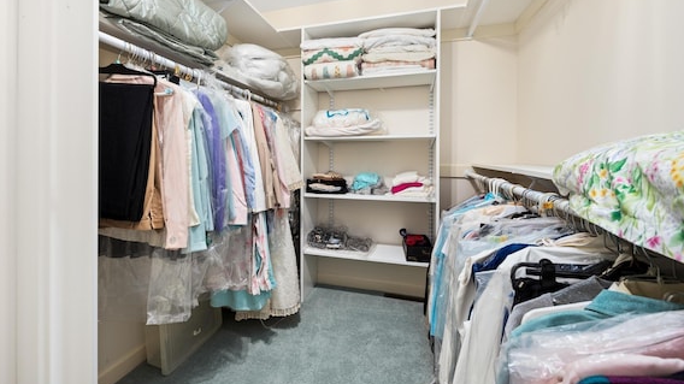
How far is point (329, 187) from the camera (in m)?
2.053
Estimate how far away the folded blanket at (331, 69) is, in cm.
195.2
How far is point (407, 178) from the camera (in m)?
2.016
